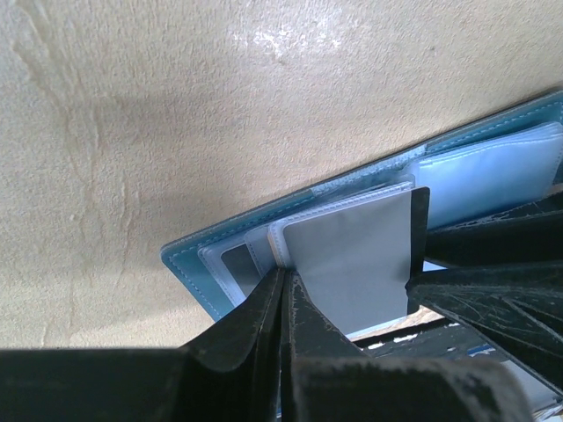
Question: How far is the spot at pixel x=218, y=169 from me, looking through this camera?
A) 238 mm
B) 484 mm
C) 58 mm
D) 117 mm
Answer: D) 117 mm

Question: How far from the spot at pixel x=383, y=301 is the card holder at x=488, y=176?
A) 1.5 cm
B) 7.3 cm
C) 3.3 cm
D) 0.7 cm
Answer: B) 7.3 cm

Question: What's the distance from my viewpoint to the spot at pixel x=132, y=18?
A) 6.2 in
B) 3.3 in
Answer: B) 3.3 in

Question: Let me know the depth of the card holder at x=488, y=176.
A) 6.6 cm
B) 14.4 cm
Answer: B) 14.4 cm

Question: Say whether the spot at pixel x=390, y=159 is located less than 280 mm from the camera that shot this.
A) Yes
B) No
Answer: A) Yes

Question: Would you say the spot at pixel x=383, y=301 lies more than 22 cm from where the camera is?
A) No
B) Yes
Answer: A) No

